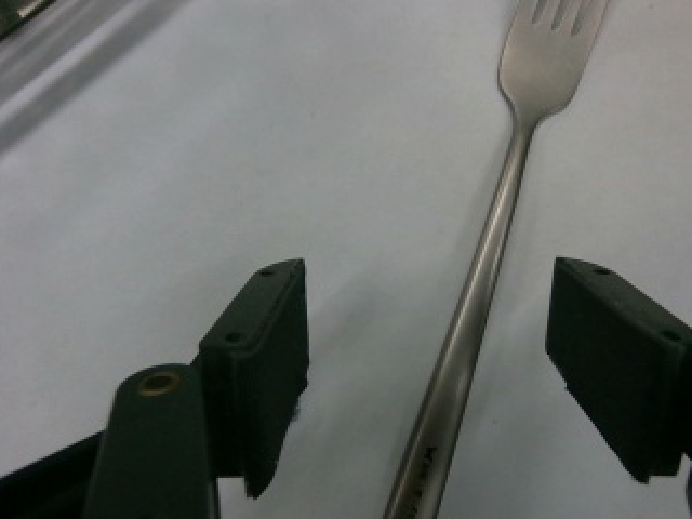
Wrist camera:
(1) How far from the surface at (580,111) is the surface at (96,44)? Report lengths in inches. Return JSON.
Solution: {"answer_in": 5.5}
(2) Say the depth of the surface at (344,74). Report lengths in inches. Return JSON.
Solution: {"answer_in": 5.3}
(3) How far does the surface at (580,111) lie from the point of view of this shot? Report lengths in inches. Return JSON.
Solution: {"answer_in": 5.0}
